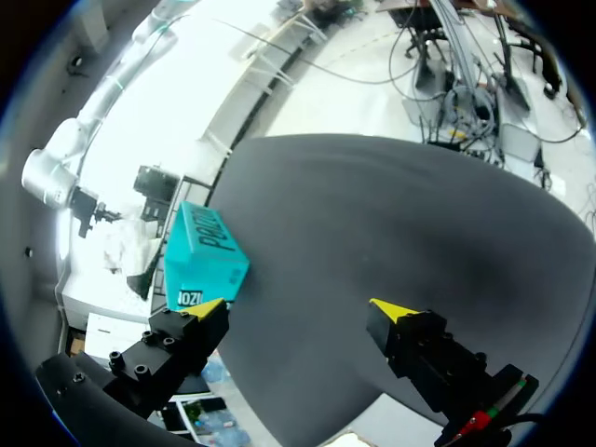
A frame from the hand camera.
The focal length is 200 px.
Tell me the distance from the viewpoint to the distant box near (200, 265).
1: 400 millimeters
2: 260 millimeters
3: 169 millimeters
1
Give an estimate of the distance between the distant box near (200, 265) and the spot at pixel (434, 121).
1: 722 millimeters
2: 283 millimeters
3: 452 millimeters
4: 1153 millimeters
4
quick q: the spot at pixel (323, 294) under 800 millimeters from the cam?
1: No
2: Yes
2
